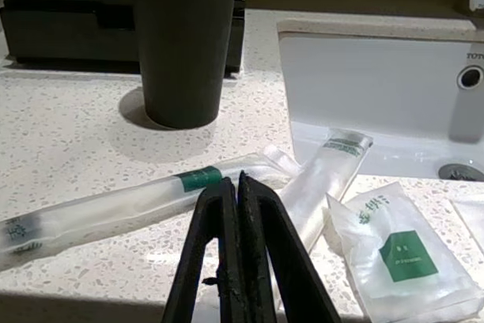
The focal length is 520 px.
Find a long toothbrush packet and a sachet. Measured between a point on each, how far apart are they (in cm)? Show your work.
Long toothbrush packet: at (118, 218), depth: about 32.2 cm
Sachet: at (404, 258), depth: about 28.6 cm
Difference in the image plane: about 16.5 cm
Depth difference = 32.2 - 28.6 = 3.6 cm
Distance = sqrt(difference in the image plane^2 + depth difference^2) = sqrt(16.5^2 + 3.6^2) = 16.9 cm
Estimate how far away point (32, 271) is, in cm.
29.4
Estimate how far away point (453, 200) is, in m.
0.343
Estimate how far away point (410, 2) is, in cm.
63.9
